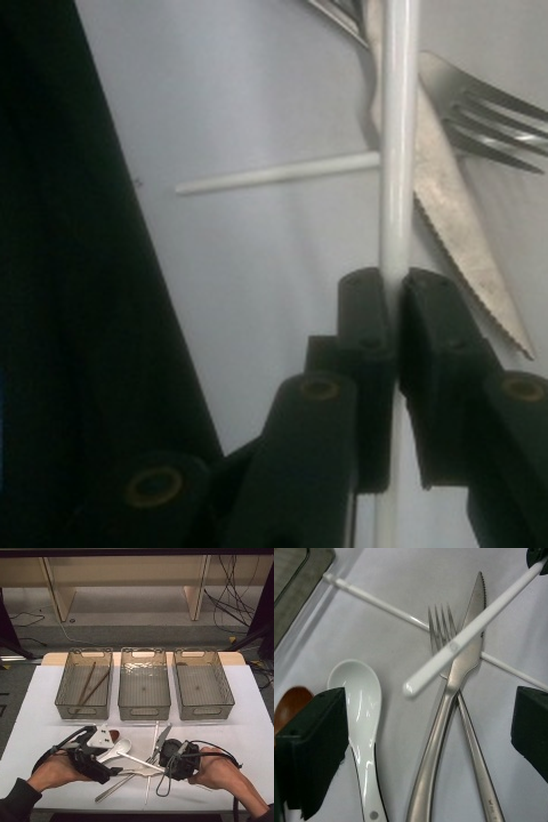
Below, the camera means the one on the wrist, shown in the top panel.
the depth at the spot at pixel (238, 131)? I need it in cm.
17.2 cm
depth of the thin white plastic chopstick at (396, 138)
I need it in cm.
8.2 cm
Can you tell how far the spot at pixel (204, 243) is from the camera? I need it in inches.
6.9 in
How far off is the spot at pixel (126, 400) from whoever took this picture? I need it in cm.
22.2 cm
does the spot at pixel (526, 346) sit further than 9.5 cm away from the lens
Yes
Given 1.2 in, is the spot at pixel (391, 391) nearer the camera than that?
No
